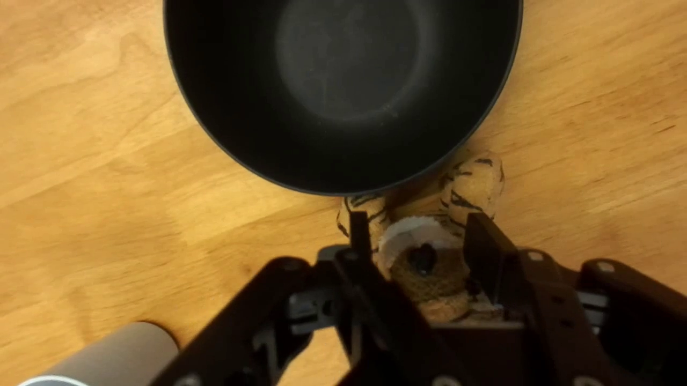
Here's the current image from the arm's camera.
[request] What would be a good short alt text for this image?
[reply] Robot gripper above a striped stuffed toy beside a dark round vessel on a wooden surface.
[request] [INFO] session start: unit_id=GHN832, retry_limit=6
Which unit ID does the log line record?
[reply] GHN832
[request] Please report the distance between the lens and the pale cup at (118,353). [centimetres] A rough figure will do.
[reply] 26 centimetres.
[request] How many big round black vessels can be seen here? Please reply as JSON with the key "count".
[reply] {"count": 1}
[request] How far does the bowl at (344,155) lie from the point of view of this shot, in centimetres? A rough figure will do.
[reply] 24 centimetres.
[request] Tell me how far it is between point (610,54) and the bowl at (344,155). [centimetres] A rough figure will do.
[reply] 17 centimetres.
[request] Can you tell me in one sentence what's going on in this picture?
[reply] A black robotic gripper reaches over a striped plush toy on a wooden surface, next to a round black bowl or pan and a pale cup-like object.
